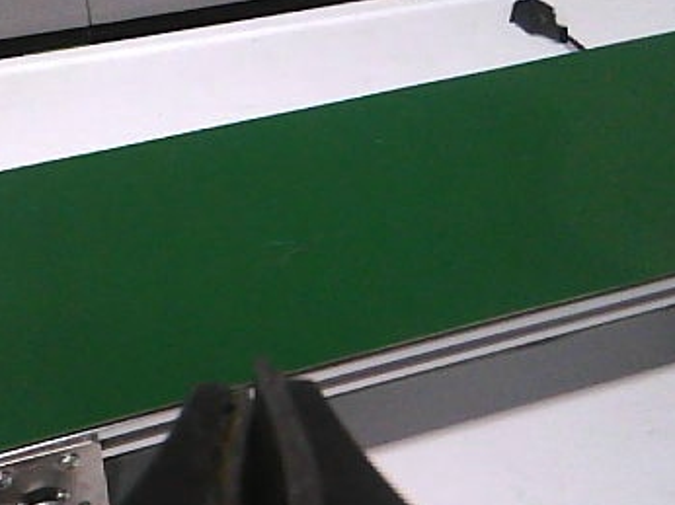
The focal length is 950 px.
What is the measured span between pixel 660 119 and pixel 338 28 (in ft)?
0.783

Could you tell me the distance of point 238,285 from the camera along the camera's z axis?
1.300 ft

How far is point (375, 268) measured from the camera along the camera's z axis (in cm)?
40.7

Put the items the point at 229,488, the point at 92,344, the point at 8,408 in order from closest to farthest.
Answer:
the point at 229,488, the point at 8,408, the point at 92,344

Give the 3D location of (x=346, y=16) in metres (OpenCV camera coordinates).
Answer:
(0.006, -0.161, 0.651)

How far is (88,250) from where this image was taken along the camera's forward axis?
1.325 feet

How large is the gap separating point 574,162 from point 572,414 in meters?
0.115

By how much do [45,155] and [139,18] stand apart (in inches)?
5.17

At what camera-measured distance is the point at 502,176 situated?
0.450 meters

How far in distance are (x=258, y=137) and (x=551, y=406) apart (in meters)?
0.184

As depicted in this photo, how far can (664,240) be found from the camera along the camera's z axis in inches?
16.84

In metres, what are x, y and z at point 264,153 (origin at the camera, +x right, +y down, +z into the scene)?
(-0.035, -0.047, 0.453)

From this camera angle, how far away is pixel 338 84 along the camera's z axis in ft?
1.971

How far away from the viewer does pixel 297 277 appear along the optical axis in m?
0.401

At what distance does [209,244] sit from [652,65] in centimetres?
25.8

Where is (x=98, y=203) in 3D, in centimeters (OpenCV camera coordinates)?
(-10.8, -2.2, 42.4)

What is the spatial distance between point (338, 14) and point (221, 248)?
11.65 inches

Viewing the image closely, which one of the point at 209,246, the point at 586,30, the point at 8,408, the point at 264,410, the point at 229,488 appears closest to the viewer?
the point at 229,488

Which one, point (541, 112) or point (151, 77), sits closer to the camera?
point (541, 112)

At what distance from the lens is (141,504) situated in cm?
8.7

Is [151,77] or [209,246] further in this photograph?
[151,77]

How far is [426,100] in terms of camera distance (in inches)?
19.03

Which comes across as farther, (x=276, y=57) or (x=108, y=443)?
(x=276, y=57)
